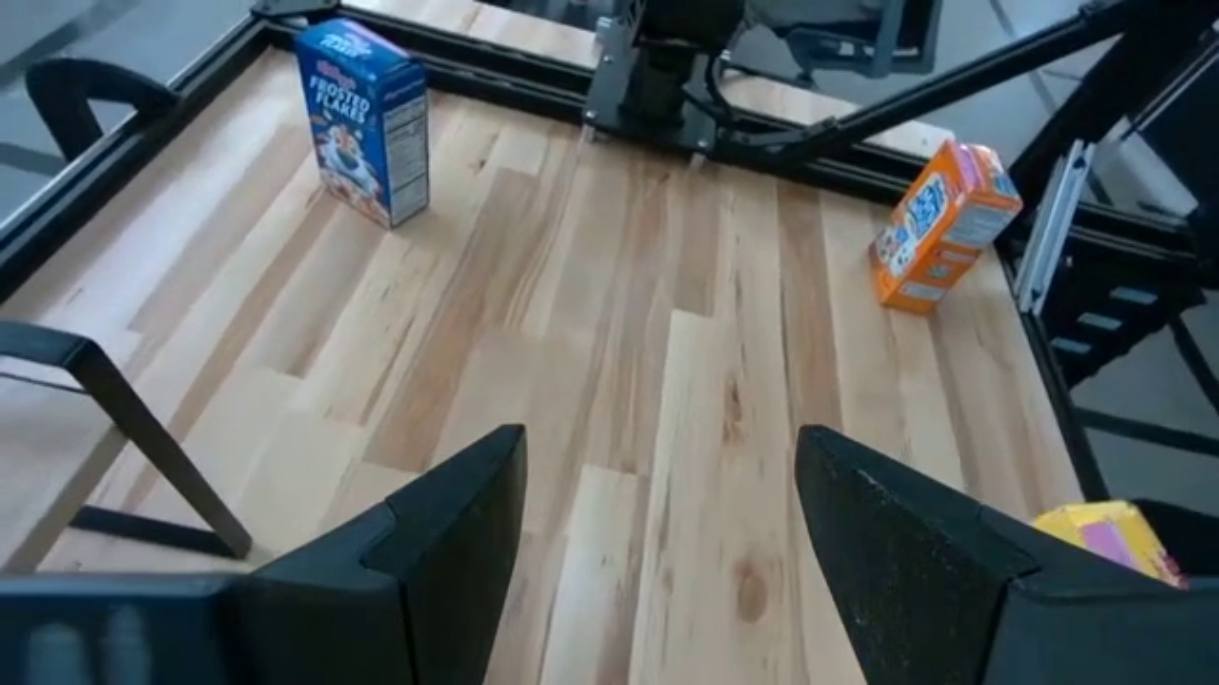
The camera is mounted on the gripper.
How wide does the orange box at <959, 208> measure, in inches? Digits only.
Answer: 3.1
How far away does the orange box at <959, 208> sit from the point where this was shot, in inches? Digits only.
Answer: 17.3
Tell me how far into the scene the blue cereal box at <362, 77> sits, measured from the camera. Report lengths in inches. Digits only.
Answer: 14.8
